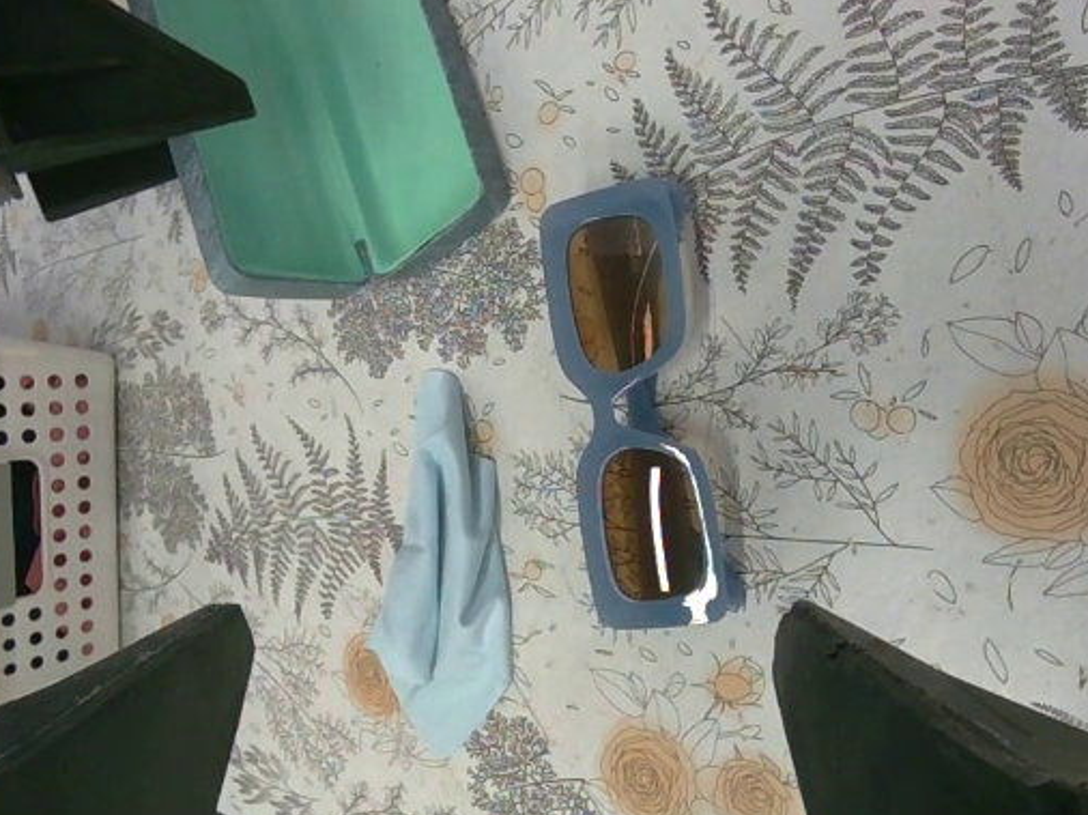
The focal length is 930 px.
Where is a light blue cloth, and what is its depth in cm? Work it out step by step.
Pixel: (444, 644)
Edge pixels: (440, 370), (440, 753)
Size in the image = 753 − 370 = 383 px
True size ≈ 16.6 cm
Distance from the camera = focal length × true size / size in the image = 930 × 16.6 / 383 = 40.3 cm
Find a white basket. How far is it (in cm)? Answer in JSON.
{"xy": [44, 385], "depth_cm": 50.8}
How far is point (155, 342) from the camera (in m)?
0.51
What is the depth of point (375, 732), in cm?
43.6
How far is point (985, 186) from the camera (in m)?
0.25
